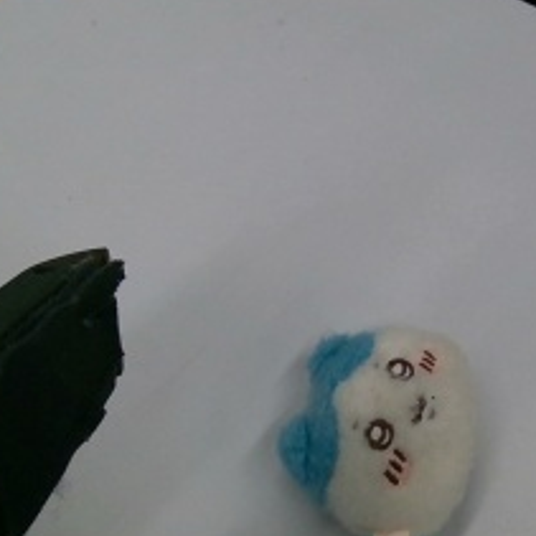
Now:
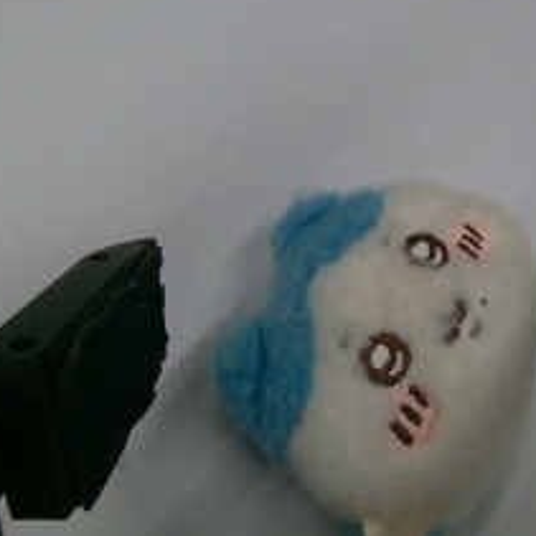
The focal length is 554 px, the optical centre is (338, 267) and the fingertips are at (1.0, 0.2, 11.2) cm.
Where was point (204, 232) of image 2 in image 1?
[261, 364]
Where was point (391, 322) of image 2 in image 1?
[381, 412]
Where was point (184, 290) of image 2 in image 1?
[251, 403]
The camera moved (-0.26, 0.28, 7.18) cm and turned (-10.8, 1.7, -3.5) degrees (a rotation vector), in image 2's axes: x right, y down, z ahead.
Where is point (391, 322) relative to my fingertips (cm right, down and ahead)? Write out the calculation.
Same point in image 1: (381, 412)
Lens distortion: small
With the camera's turn undone = (381, 412) rotated by (10.8, -1.7, 3.5) degrees = (358, 306)
Disparity in x = 358 - 391 = -33 px
Pixels from centre = 358 - 338 = 20 px
Depth = (focal length * move right - pixels from centre * move ahead) / disparity = (554 * (-0.26) - 20 * 7.18) / (-33) = (-144.04 - 143.6) / (-33) = -287.64 / (-33) = 8.7 cm
Right of the camera = (x - centre x) * depth / focal length = (391 - 338) * 8.7 / 554 = 0.8 cm
Down from the camera = (y - centre y) * depth / focal length = (322 - 267) * 8.7 / 554 = 0.9 cm
Offset = (right, down, depth) - fingertips = (0.8, 0.9, 8.7) - (1.0, 0.2, 11.2) = (-0.2, 0.7, -2.5) cm
Between the fingers? maybe
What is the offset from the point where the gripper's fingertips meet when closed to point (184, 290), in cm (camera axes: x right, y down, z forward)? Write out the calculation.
Same point in image 1: (251, 403)
Lens distortion: small
With the camera's turn undone = (251, 403) rotated by (10.8, -1.7, 3.5) degrees = (232, 291)
Disparity in x = 232 - 184 = 48 px
Pixels from centre = 232 - 338 = -106 px
Depth = (focal length * move right - pixels from centre * move ahead) / disparity = (554 * (-0.26) - (-106) * 7.18) / 48 = (-144.04 - (-761.08)) / 48 = 617.04 / 48 = 12.9 cm
Right of the camera = (x - centre x) * depth / focal length = (184 - 338) * 12.9 / 554 = -3.6 cm
Down from the camera = (y - centre y) * depth / focal length = (290 - 267) * 12.9 / 554 = 0.5 cm
Offset = (right, down, depth) - fingertips = (-3.6, 0.5, 12.9) - (1.0, 0.2, 11.2) = (-4.6, 0.3, 1.7) cm
Between the fingers? no
